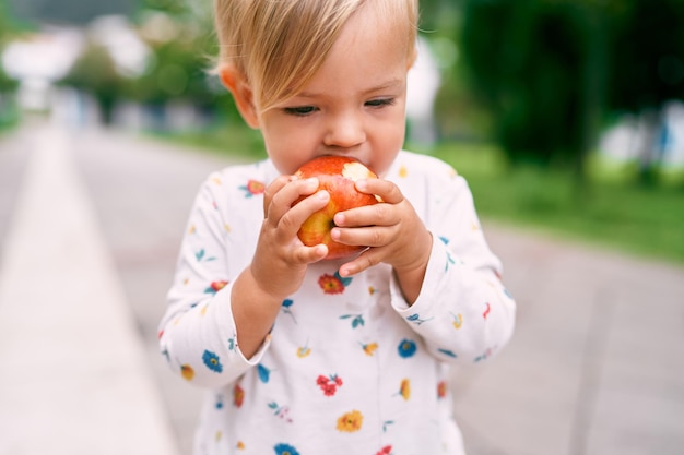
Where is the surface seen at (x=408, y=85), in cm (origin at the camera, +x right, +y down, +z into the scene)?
(11, -24, 99)

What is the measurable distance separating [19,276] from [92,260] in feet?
2.00

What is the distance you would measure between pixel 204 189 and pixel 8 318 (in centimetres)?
284

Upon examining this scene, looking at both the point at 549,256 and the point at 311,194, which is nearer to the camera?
the point at 311,194

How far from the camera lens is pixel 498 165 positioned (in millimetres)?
14820

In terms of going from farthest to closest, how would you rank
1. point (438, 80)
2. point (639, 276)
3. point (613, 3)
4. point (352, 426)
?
point (438, 80) → point (613, 3) → point (639, 276) → point (352, 426)

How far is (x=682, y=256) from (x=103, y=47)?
63.5m

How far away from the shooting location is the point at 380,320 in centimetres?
103

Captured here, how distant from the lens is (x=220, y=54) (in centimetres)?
110

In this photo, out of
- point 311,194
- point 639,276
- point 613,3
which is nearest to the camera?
point 311,194

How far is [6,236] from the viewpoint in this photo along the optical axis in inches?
228

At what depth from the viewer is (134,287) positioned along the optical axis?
13.0 feet

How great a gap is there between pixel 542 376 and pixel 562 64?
9961 mm

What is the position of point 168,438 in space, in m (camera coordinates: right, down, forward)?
(-0.62, 0.76, 2.14)

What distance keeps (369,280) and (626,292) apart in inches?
133

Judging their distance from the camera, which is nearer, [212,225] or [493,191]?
[212,225]

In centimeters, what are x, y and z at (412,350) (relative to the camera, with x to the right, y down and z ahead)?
(12, 22, 105)

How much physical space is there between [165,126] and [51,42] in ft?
91.5

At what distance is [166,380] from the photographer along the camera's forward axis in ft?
8.56

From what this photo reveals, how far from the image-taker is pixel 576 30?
10.4 meters

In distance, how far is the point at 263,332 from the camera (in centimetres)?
95

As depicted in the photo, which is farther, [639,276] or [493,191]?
[493,191]

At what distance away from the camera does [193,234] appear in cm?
108
